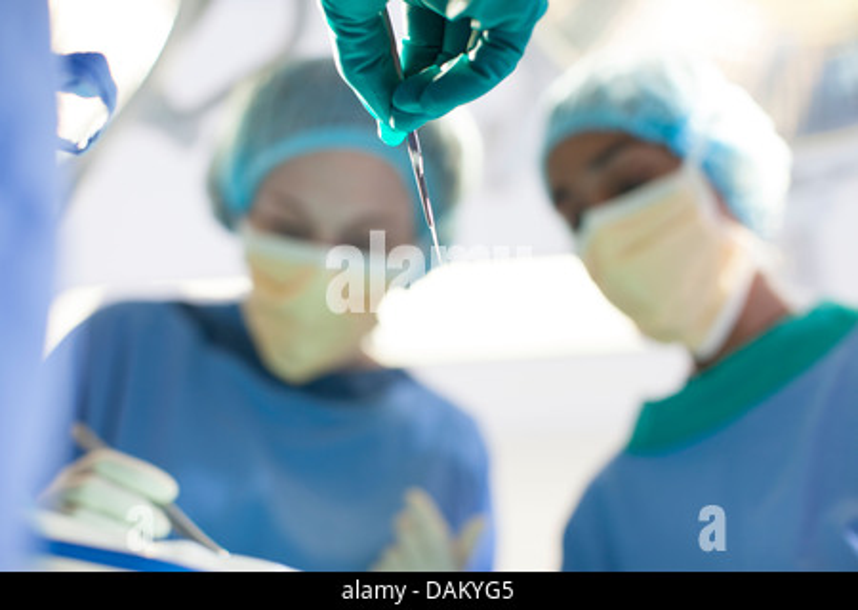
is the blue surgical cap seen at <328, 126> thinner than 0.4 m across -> Yes
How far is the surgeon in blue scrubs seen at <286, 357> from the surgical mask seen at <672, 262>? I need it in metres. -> ~0.41 m
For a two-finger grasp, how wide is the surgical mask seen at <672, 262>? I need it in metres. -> ~0.16 m
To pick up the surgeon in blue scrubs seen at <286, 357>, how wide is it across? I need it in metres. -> ~0.49 m
